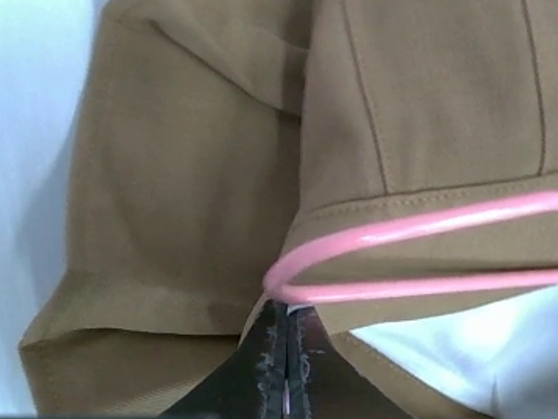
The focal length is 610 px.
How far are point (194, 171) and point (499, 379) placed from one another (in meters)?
0.137

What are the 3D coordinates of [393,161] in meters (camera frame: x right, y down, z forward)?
(0.029, -0.012, 0.154)

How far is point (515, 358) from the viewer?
0.225 m

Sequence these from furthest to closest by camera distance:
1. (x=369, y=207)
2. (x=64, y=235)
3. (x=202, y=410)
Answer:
1. (x=64, y=235)
2. (x=369, y=207)
3. (x=202, y=410)

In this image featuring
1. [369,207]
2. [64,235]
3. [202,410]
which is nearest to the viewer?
[202,410]

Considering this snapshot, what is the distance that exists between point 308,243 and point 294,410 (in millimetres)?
69

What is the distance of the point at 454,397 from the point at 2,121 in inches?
6.97

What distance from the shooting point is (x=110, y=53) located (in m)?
0.187

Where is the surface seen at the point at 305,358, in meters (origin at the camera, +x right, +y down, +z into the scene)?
(0.005, 0.026, 0.104)

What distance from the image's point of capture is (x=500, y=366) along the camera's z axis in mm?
224

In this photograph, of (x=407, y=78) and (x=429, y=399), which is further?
(x=429, y=399)

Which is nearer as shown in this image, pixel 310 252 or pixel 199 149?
pixel 310 252

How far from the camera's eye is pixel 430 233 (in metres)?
0.156

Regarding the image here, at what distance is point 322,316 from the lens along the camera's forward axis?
16.0cm

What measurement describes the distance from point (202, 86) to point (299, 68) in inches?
1.25

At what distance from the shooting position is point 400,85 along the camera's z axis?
6.26 inches

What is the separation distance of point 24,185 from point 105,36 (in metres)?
0.050

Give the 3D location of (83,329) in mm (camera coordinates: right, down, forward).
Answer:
(-61, 37, 190)

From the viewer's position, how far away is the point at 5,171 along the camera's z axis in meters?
0.180

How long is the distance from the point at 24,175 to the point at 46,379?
0.062m

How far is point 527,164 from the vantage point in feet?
0.521

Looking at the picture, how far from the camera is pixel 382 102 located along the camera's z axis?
158 mm

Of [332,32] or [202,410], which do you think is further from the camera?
[332,32]
